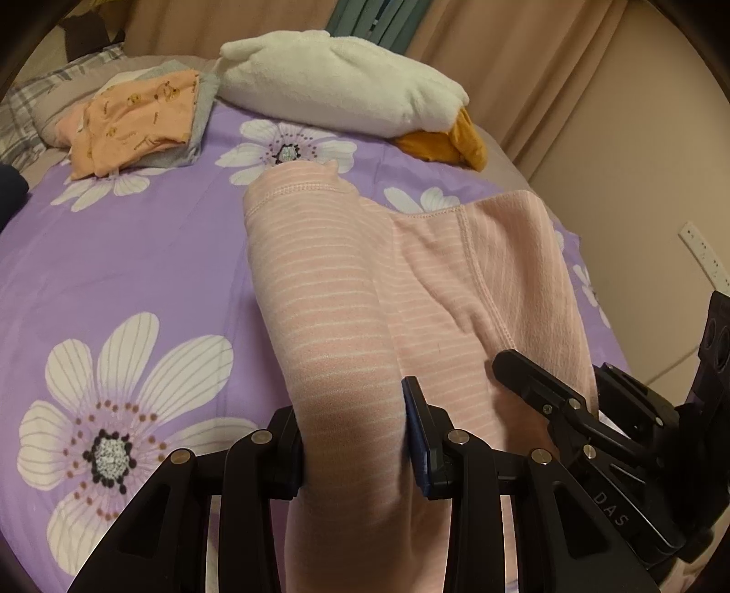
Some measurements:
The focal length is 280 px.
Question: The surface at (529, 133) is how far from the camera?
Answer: 104.9 cm

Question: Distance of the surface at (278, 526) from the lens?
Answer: 14.6 cm

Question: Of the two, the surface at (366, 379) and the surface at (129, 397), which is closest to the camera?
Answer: the surface at (366, 379)

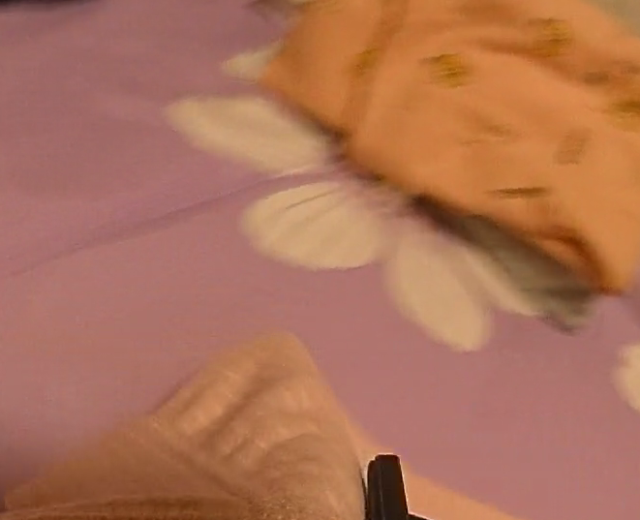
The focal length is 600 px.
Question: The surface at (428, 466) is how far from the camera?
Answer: 24.7 cm

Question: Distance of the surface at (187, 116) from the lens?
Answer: 31.1 cm

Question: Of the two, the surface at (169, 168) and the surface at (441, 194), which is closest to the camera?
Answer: the surface at (169, 168)

